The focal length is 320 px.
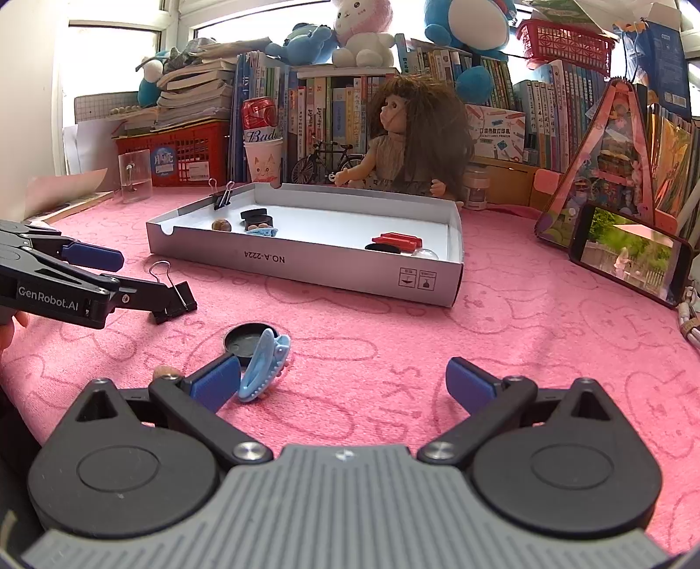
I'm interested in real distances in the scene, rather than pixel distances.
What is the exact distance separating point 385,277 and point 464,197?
348 millimetres

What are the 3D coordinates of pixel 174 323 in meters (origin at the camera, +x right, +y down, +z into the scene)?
(-0.116, 0.031, 0.198)

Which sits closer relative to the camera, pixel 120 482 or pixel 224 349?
pixel 120 482

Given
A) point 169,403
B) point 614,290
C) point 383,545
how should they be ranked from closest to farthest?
point 383,545 < point 169,403 < point 614,290

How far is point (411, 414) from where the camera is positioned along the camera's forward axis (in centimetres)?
14.4

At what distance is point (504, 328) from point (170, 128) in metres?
0.76

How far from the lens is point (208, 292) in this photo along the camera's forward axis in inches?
9.36

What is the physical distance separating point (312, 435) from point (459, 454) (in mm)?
93

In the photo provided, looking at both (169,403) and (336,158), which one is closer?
(169,403)

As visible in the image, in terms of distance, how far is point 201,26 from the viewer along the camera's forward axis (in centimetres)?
73.3

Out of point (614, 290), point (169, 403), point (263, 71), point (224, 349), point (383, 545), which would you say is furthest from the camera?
point (263, 71)

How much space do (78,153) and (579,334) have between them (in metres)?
1.01

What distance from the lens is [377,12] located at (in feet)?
1.74

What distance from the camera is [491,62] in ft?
1.60

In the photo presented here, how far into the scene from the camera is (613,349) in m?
0.18

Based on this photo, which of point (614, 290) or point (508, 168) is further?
point (508, 168)

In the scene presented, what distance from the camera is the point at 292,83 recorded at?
0.58m

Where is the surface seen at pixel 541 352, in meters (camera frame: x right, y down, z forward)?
(0.128, 0.049, 0.183)

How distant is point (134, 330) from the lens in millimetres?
187

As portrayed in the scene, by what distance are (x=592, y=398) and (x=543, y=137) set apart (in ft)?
1.93

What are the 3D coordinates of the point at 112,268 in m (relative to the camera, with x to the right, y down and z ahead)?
(-0.200, -0.008, 0.227)

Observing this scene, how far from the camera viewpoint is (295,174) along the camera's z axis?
644mm

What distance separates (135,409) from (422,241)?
0.30 meters
